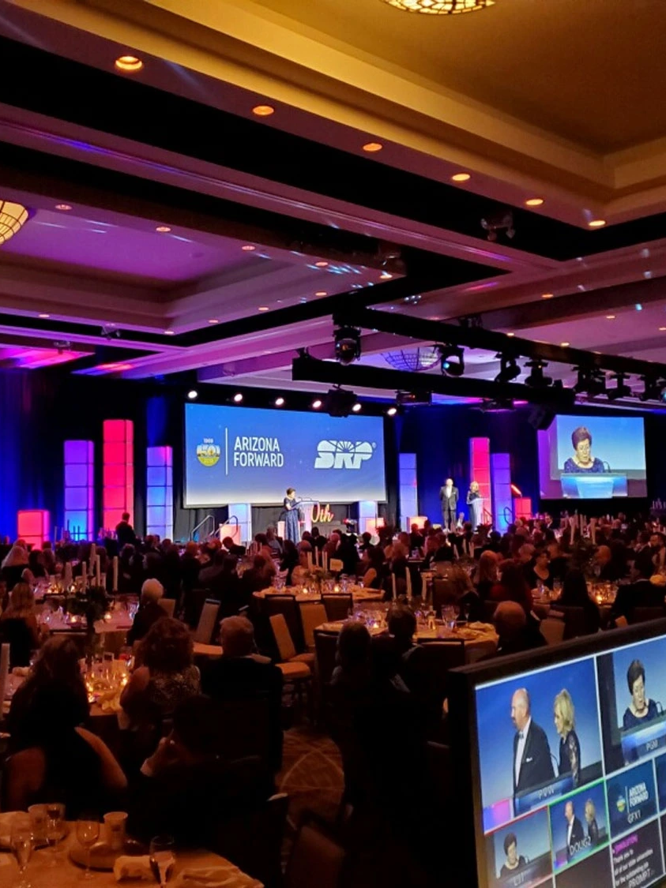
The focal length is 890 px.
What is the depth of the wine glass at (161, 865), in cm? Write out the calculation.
Endpoints: (157, 836), (164, 887)
True size: about 13.7 cm
Size in pixels = sqrt((164 - 157)^2 + (887 - 836)^2) = 51 px
Depth = focal length * true size / size in pixels = 890 * 13.7 / 51 = 239.1 cm
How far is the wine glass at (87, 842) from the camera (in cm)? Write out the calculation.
Endpoints: (92, 820), (86, 878)
True size: about 16.8 cm
Size in pixels = sqrt((92 - 86)^2 + (878 - 820)^2) = 58 px
Depth = focal length * true size / size in pixels = 890 * 16.8 / 58 = 257.8 cm
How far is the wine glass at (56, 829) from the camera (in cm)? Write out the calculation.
Endpoints: (53, 803), (54, 849)
True size: about 13.6 cm
Size in pixels = sqrt((54 - 53)^2 + (849 - 803)^2) = 46 px
Depth = focal length * true size / size in pixels = 890 * 13.6 / 46 = 263.1 cm
